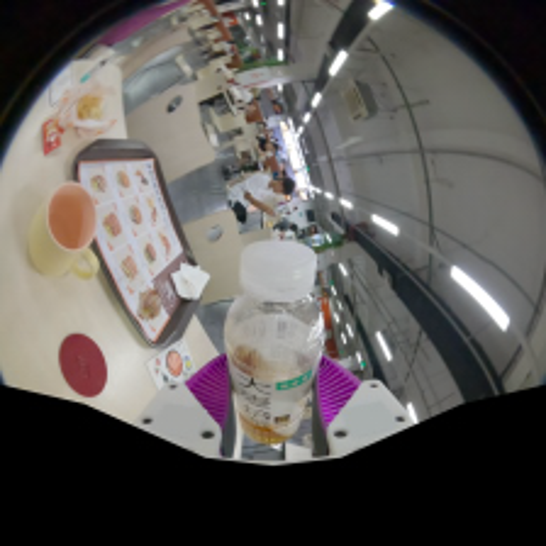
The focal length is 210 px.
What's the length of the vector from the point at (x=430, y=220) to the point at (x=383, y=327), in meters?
Best guess: 4.313 meters.
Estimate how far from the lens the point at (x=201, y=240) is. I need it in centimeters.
That's 69.7 centimeters.
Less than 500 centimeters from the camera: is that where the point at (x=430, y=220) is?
yes
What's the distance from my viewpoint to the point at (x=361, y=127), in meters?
It's about 4.144 meters away.
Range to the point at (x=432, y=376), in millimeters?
That's 3597 millimeters.
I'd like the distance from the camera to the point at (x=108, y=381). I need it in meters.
Depth: 0.207 meters.
